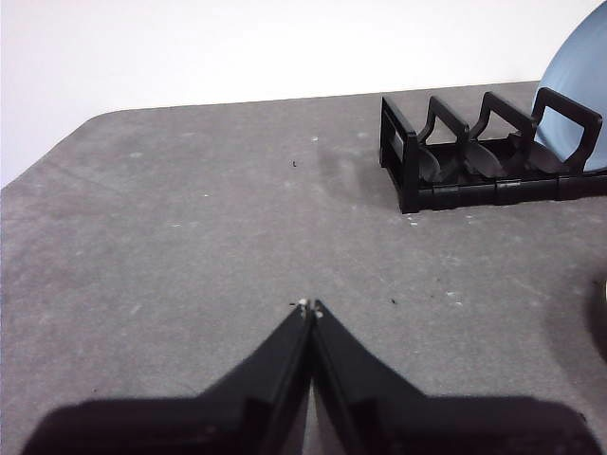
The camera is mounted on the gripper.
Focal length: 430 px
dist point (283,325) to point (485,163) (inches): 14.2
sensor-to-point (23,272) distance (inches): 14.0
distance from camera to point (86,185) (inches): 19.1
camera range to point (485,163) (inches): 16.3
measured distance point (86,185) to point (23,272) (inches): 6.1
camera depth of point (283,325) (inches): 4.4
depth at point (24,259) (inches): 14.6
less depth (point (344,74) vs point (119,329)): point (119,329)
